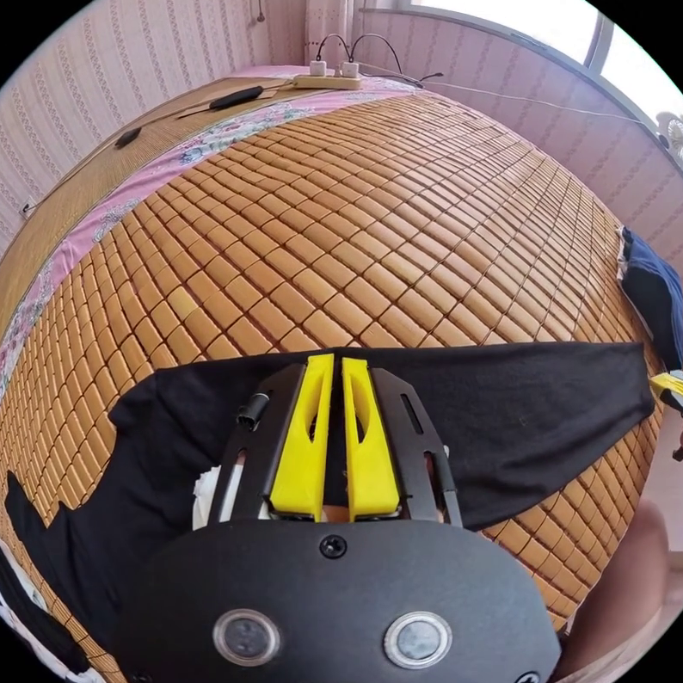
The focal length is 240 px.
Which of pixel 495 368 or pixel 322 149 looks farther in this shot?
pixel 322 149

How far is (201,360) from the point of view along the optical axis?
202mm

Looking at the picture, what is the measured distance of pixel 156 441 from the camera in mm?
171

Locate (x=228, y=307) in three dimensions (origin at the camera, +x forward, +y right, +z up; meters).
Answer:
(0.225, -0.112, 0.034)

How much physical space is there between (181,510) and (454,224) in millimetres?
429

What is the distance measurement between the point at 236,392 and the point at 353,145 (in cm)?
42.2

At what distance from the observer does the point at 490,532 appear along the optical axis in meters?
0.15

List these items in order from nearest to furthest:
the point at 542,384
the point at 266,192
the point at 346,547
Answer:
the point at 346,547
the point at 542,384
the point at 266,192

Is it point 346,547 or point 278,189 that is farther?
point 278,189

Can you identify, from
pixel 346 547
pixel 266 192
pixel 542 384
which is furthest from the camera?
pixel 266 192

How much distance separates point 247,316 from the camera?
22.2 cm

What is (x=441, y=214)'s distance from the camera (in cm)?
27.9

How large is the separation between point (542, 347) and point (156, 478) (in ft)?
1.33

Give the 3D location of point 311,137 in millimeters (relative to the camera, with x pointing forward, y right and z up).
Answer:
(355, -56, 377)

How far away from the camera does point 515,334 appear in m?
0.22

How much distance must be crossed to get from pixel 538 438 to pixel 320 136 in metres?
0.55

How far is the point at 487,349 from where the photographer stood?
211 millimetres

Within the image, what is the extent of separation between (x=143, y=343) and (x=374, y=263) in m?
0.26

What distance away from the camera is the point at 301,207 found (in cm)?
27.8

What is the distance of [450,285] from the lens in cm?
23.8

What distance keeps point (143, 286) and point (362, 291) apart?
0.27 meters

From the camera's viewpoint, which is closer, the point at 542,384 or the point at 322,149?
the point at 542,384

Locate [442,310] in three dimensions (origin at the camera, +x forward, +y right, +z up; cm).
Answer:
(22.7, 10.0, 3.2)
